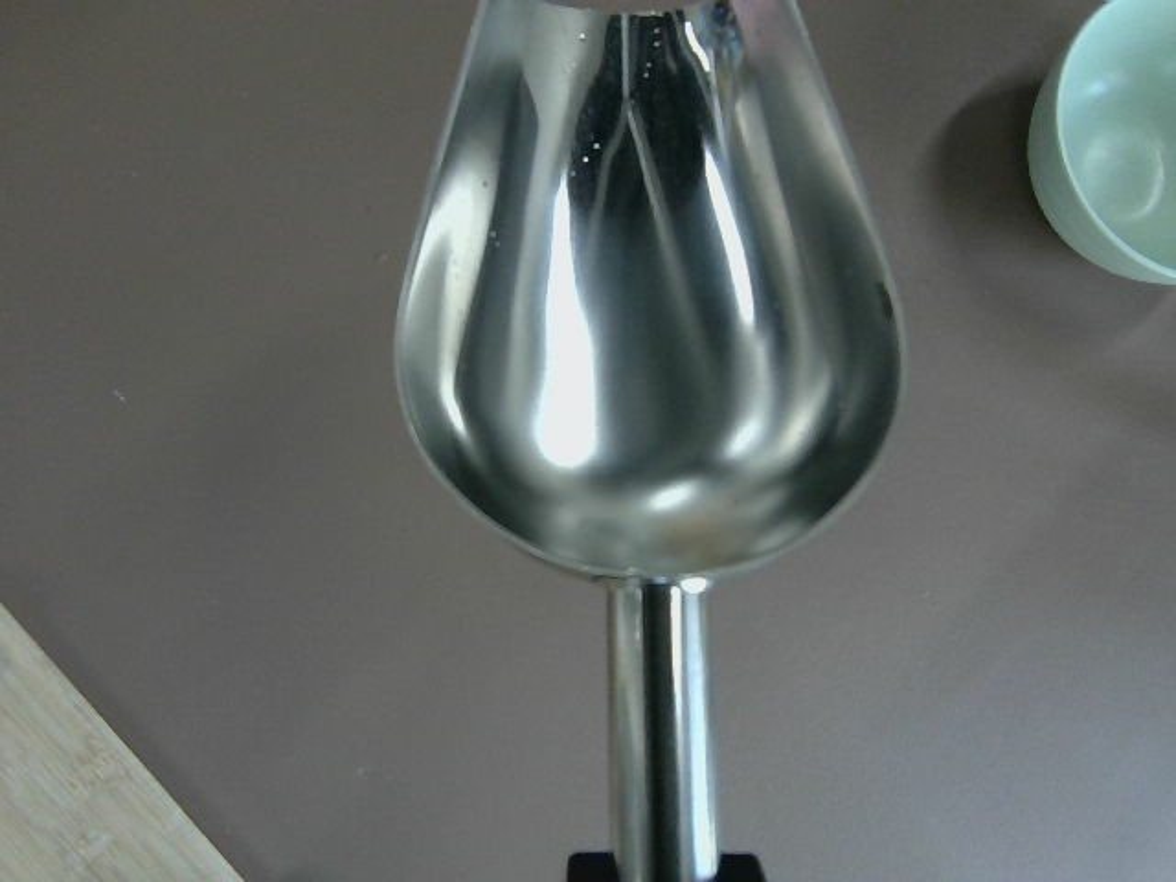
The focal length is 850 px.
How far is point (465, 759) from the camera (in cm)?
36.7
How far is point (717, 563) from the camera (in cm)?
13.2
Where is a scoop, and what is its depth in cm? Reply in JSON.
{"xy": [647, 331], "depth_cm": 13.6}
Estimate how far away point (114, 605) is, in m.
0.358
